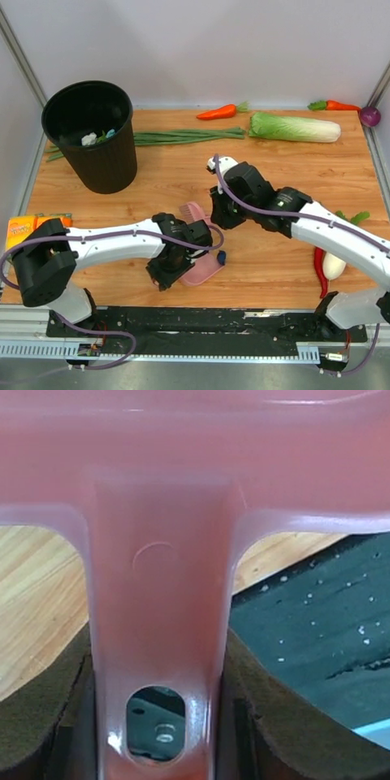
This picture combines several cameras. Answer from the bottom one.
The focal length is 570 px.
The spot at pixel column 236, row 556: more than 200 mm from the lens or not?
no
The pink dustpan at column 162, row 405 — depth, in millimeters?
108 mm
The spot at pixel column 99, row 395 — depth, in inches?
4.2 in
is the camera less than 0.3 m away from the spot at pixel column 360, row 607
yes
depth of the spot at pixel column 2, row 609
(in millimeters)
213 mm
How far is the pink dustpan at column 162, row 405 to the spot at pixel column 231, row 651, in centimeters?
5.4 cm
